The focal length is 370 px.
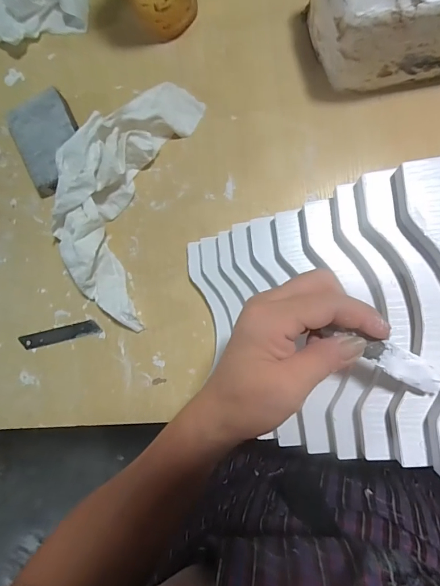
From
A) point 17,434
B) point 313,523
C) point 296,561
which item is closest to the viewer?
point 296,561

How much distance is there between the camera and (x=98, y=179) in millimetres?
384

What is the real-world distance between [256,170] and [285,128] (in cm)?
5.4

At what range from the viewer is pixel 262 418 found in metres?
0.207

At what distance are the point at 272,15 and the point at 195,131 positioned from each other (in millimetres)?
150

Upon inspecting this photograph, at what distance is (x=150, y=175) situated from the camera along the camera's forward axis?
41.8 centimetres

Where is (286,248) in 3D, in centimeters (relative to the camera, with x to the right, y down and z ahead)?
(5.5, -3.7, 30.7)

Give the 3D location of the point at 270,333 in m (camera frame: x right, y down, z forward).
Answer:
(0.029, 0.022, 0.207)

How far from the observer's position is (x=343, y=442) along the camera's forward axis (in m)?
0.269

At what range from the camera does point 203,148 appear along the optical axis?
410 mm

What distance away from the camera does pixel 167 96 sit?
391 millimetres

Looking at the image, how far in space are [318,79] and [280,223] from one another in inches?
7.79

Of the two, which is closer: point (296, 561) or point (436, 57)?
point (296, 561)

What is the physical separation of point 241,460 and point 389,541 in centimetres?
23.7

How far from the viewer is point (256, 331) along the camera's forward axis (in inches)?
8.25

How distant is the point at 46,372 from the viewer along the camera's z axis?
43.2 centimetres

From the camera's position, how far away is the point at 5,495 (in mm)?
1426

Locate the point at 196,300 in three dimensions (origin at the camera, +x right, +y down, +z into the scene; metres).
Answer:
(-0.025, 0.008, 0.409)

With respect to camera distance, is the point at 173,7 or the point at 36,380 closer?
the point at 173,7

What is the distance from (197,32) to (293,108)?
0.145 m

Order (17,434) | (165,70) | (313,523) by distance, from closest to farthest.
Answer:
1. (313,523)
2. (165,70)
3. (17,434)

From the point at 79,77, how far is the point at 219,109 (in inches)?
7.06
